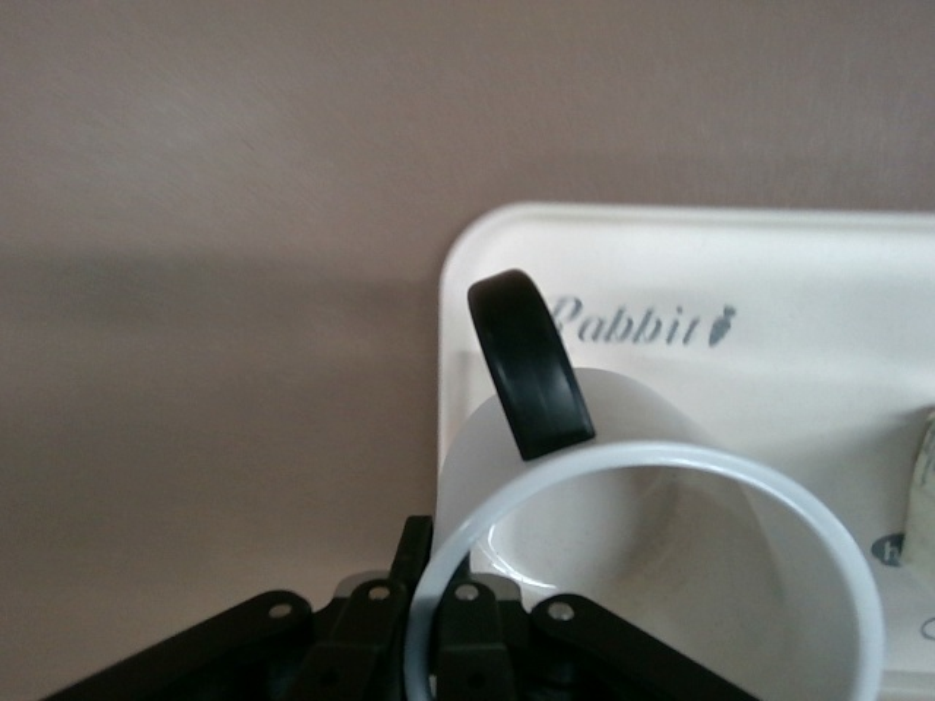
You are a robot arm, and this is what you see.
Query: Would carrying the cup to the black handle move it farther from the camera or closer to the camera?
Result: closer
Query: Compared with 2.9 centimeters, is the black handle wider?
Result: no
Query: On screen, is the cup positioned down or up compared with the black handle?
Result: down
